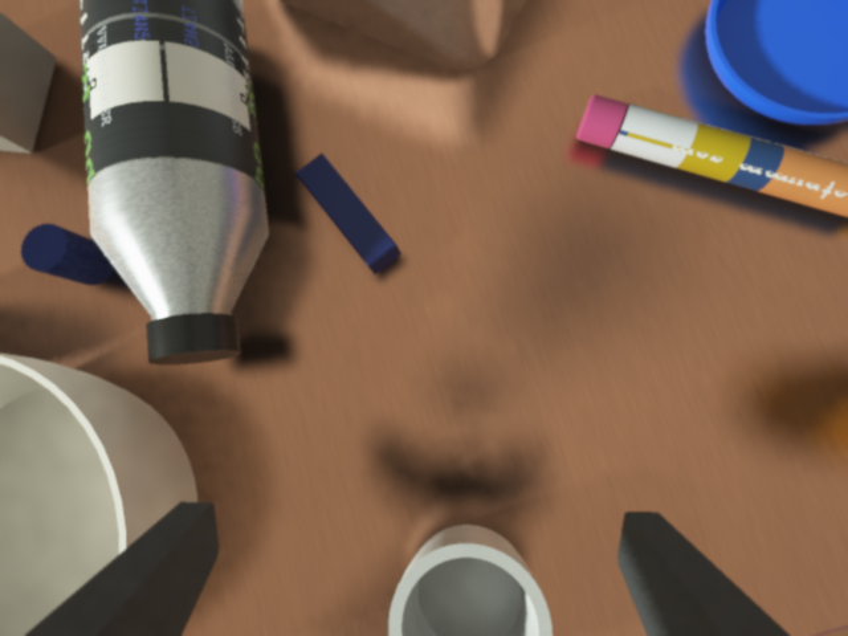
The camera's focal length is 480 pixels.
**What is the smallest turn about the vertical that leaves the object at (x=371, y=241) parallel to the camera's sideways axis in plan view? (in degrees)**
52°.

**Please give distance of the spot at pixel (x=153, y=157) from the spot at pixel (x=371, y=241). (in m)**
0.078 metres.

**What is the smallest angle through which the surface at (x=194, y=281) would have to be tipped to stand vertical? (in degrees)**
47°.

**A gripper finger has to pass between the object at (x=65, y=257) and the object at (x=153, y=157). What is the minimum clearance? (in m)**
0.021 metres.

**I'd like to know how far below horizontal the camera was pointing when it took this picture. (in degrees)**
80°.

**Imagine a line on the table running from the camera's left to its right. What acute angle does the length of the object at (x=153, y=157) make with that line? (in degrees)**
81°.

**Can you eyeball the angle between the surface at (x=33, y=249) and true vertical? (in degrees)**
90°.

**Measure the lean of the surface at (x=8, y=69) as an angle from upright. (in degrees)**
0°.

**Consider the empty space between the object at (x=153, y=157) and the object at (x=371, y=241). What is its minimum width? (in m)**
0.013 metres.

